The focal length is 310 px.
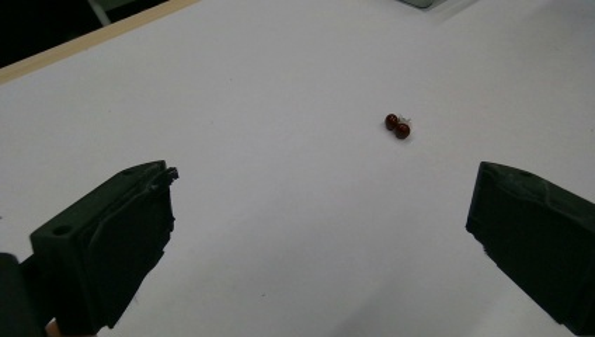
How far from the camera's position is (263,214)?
0.646ft

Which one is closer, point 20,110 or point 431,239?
point 431,239

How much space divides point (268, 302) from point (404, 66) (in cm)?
23.0

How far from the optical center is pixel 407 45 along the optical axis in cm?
29.7

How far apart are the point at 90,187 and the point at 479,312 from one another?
263mm

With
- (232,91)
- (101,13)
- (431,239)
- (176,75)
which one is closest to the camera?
(431,239)

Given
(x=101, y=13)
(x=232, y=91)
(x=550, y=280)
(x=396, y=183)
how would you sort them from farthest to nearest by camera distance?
(x=101, y=13), (x=232, y=91), (x=396, y=183), (x=550, y=280)

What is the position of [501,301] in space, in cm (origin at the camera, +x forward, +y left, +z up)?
(15.1, -10.2, -6.6)

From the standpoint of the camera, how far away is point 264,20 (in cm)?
36.1

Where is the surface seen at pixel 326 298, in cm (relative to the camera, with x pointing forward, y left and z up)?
(16.1, -1.5, -6.9)

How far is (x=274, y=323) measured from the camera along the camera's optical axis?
0.511ft

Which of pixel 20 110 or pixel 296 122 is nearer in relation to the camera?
pixel 296 122

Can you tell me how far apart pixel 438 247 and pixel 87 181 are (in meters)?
0.249

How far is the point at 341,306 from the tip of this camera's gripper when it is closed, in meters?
0.084

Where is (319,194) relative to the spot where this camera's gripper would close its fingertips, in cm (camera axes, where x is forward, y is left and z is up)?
(9.0, -0.4, -1.5)

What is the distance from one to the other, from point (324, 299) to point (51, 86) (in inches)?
13.92

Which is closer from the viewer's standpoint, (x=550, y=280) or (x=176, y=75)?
(x=550, y=280)

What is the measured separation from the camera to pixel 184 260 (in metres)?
0.182

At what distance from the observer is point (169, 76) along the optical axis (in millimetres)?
307

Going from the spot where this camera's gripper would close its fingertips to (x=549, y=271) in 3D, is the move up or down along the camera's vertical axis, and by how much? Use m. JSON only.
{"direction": "down", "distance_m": 0.021}

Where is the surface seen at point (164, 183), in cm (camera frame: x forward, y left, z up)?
(8.4, 3.7, -0.4)

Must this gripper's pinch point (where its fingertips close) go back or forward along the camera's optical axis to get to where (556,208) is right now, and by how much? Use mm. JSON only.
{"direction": "back", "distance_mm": 47}

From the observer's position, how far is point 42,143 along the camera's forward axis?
263 mm

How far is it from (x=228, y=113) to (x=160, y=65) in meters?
0.122

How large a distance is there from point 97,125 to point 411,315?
0.287 metres

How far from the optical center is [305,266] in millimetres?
173

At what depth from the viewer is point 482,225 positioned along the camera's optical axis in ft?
0.279
